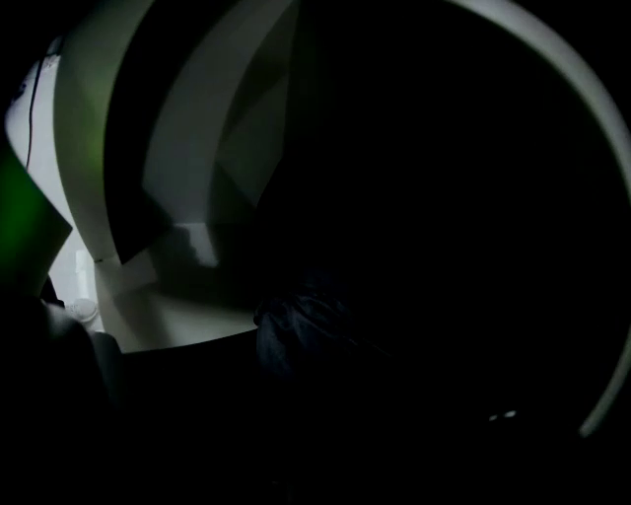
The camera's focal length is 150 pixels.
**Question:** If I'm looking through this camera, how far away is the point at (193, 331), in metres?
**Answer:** 0.089

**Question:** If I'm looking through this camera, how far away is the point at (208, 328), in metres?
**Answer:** 0.098

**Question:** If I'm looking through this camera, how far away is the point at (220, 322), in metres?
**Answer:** 0.107

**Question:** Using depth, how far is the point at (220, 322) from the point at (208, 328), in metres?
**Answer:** 0.012

